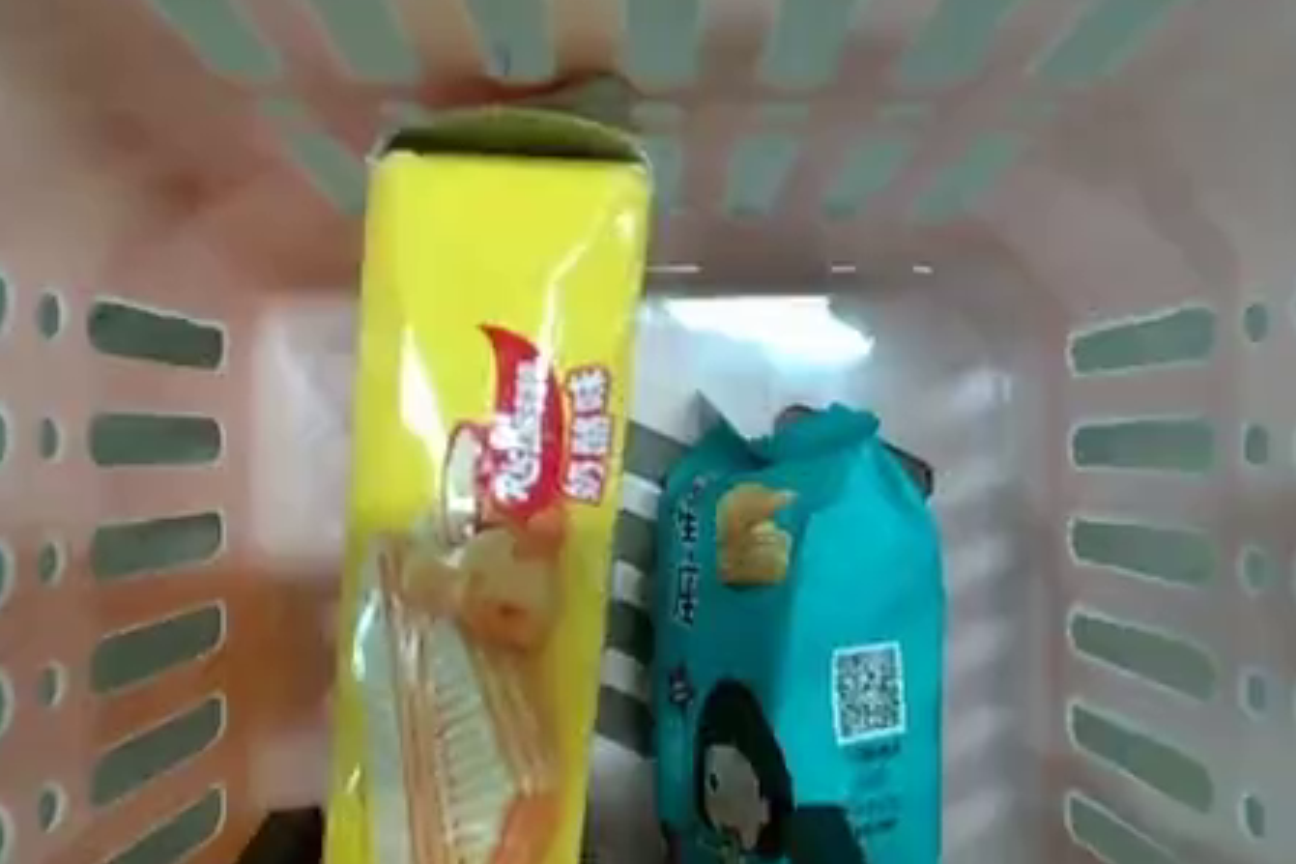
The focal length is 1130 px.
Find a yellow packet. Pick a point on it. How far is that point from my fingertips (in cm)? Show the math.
Where the fingertips would meet: at (566, 839), depth ~ 15.6 cm
Yellow packet: at (511, 216), depth ~ 12.8 cm
Ahead = object depth - fingertip depth = 12.8 - 15.6 = -2.8 cm
Right of the fingertips ~ -0.5 cm
Down from the fingertips ~ -8.1 cm
Total distance = sqrt(ahead**2 + right**2 + down**2) = sqrt((-2.8)**2 + (-0.5)**2 + (-8.1)**2) = 8.6 cm
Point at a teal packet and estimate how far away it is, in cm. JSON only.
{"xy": [801, 587], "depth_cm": 17.1}
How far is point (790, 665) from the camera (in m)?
0.172
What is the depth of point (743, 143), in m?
0.161
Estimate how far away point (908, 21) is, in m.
0.121
